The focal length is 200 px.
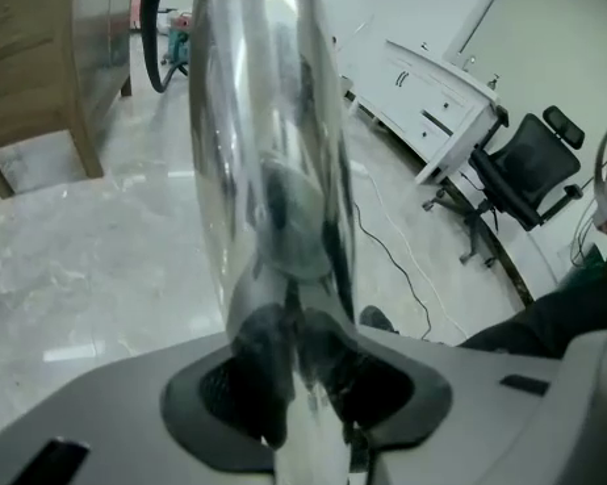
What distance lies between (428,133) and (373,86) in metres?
0.69

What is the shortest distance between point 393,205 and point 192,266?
38.10 inches

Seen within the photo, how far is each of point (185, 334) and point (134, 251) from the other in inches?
9.96

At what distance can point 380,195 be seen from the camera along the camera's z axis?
100.5 centimetres

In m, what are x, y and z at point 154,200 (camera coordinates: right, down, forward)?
(-0.456, -0.124, 0.509)

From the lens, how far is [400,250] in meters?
0.81

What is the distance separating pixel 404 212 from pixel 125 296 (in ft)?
3.91

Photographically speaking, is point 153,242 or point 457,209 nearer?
point 153,242

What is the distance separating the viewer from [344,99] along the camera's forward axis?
207.4cm

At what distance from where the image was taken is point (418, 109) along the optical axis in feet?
3.77

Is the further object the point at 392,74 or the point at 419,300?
the point at 392,74

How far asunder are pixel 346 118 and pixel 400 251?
4.510 ft

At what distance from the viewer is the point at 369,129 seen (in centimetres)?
164.6

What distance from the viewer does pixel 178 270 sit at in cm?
44.3

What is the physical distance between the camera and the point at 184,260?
46.1cm

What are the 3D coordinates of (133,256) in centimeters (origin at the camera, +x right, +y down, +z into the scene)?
(-43.0, 4.3, 40.9)

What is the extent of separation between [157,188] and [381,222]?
0.90 metres

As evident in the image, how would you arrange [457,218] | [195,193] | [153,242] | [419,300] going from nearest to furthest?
[153,242], [195,193], [419,300], [457,218]

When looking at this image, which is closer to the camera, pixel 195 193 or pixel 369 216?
pixel 195 193

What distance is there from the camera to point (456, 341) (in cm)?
65.2

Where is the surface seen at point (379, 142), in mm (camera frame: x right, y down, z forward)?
(653, -849, 1519)

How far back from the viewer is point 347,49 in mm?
1885

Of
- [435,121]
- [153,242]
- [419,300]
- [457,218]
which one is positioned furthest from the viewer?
[457,218]
